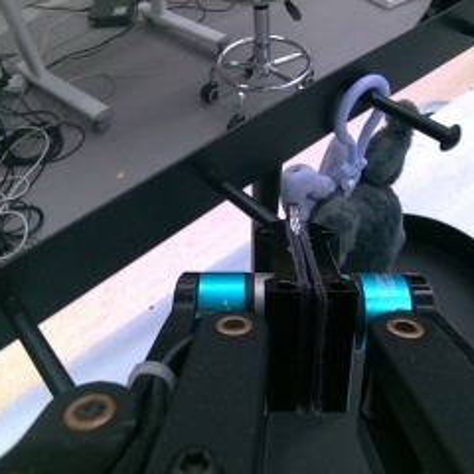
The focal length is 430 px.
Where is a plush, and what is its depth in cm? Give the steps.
Position in the image: (362, 214)
Opposite edges: (281, 187), (395, 196)
Size in the image = √((395 - 281)² + (196 - 187)²) = 114 px
Physical size ≈ 5.2 cm
Distance from the camera = focal length × physical size / size in the image = 430 × 5.2 / 114 = 19.6 cm
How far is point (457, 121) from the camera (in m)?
0.428
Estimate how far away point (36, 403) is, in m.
0.274
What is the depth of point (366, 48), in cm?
171.6
